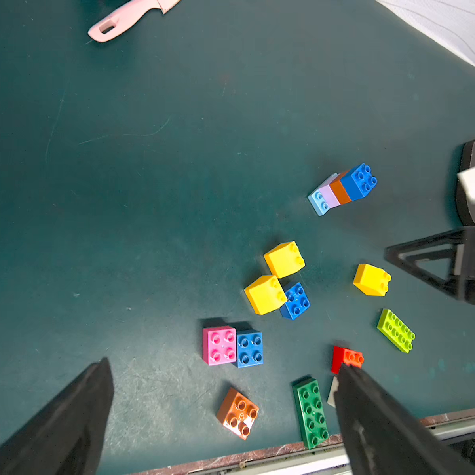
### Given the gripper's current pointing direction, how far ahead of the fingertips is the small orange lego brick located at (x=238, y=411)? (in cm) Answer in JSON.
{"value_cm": 10.4}

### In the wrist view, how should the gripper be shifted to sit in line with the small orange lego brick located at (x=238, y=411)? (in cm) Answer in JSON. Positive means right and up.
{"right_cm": 1.4, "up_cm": -19.0}

